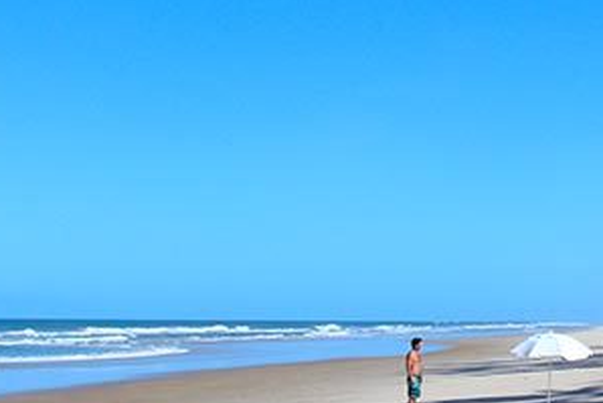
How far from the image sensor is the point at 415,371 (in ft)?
64.6

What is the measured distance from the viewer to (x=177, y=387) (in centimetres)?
3153

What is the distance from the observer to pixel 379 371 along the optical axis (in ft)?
125

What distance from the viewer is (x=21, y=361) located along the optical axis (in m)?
47.9

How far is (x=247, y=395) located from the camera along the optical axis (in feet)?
92.0

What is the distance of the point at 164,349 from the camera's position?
6234 cm

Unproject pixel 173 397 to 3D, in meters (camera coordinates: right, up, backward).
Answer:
(-3.08, -4.81, -27.93)

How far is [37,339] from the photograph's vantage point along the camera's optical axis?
78686mm

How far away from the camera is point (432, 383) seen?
30.1m

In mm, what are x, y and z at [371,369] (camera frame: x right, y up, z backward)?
(2492, -5947, -39299)

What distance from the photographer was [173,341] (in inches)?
3055
